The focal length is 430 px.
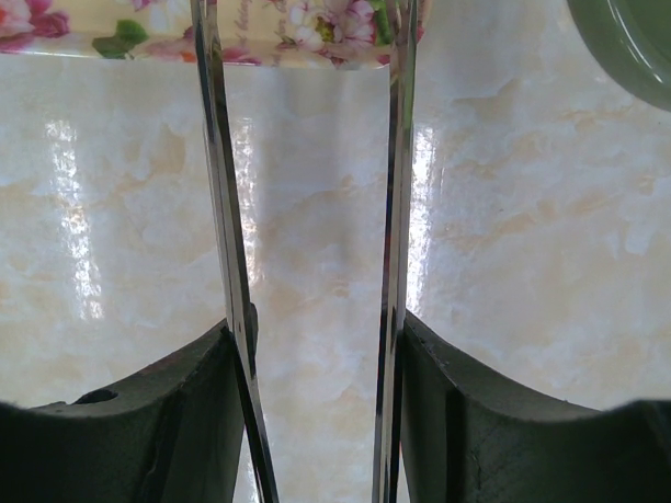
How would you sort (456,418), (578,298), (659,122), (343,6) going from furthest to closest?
(578,298), (659,122), (343,6), (456,418)

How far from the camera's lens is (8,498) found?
37 millimetres

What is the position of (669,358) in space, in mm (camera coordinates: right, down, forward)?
(179, 58, 228)

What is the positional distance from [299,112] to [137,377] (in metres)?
0.13

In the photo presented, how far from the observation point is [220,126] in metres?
0.18

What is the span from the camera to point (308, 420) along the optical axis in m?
0.23

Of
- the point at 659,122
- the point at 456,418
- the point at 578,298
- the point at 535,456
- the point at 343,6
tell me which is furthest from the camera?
the point at 578,298

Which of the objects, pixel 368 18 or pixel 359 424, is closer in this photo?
pixel 368 18

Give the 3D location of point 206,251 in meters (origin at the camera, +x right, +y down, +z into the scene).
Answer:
(-0.060, 0.000, 0.200)

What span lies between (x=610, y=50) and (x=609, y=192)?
6.2cm

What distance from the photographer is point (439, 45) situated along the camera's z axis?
0.578ft

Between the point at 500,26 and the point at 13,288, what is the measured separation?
249 mm

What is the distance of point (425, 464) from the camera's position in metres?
0.09

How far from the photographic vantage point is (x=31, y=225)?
19.3cm

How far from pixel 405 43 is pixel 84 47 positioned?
0.12 metres

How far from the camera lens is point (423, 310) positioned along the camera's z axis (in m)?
0.21

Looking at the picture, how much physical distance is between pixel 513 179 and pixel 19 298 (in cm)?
24.0

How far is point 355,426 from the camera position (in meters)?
0.23

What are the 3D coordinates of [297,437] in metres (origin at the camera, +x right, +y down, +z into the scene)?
(-0.021, 0.103, 0.235)

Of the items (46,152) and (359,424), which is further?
(359,424)

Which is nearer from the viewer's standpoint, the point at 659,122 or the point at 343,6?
the point at 343,6

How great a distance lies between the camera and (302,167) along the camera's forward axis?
0.622 ft
